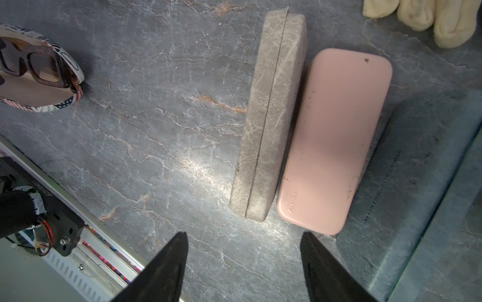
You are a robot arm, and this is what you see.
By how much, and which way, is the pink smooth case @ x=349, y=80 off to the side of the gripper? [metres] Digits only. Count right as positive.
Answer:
+0.09
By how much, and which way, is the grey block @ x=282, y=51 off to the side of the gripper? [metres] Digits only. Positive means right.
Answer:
+0.03
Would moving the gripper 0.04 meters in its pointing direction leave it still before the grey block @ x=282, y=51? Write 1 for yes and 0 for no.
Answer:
1
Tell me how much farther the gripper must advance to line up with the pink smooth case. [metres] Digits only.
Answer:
0.10
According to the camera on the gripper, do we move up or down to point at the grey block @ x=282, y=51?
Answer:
up
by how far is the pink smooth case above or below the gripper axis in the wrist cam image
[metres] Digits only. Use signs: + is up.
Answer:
+0.07
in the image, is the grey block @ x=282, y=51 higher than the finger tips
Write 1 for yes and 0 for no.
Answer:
1
